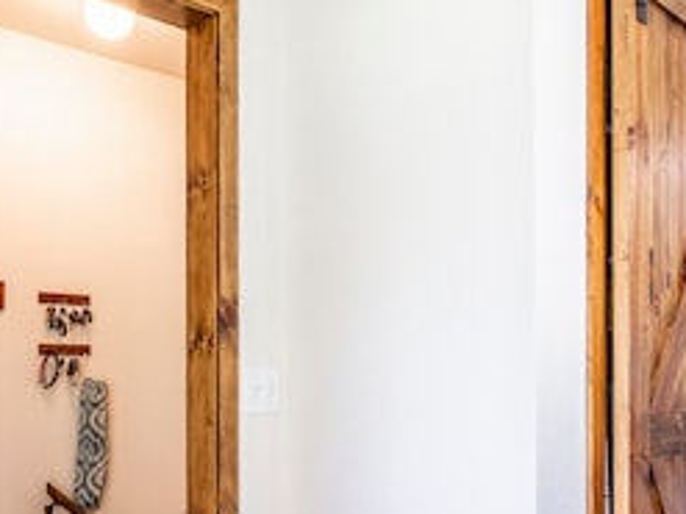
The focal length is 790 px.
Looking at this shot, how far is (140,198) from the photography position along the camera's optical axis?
320 centimetres

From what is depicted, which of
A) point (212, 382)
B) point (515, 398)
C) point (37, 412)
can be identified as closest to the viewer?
point (515, 398)

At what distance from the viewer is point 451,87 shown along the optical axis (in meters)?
1.81

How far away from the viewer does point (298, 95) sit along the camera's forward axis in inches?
85.9

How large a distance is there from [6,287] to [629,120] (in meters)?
2.11

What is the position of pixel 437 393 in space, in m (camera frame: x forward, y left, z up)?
(1.75, -0.21, -0.31)

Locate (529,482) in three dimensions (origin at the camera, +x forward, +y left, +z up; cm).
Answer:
(155, -38, -46)

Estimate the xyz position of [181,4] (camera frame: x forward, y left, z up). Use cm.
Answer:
(203, 39, 60)

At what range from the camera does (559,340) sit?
1.66 m

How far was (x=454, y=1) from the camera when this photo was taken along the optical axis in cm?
183

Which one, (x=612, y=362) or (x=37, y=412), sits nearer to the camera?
(x=612, y=362)

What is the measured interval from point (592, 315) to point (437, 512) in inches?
22.0

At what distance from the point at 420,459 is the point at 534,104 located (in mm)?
801

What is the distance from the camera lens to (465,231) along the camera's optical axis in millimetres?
1741

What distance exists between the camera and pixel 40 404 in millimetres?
2820

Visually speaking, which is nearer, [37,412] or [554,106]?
[554,106]

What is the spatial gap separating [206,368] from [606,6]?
127cm

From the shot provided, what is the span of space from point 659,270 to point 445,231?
1.72ft

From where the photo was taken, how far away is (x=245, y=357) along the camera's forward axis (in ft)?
6.70

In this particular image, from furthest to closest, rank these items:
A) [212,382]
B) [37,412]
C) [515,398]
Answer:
[37,412]
[212,382]
[515,398]

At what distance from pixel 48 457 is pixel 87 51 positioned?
1.53 m

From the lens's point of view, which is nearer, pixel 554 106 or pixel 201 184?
pixel 554 106

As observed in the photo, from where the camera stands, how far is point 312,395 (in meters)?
2.05
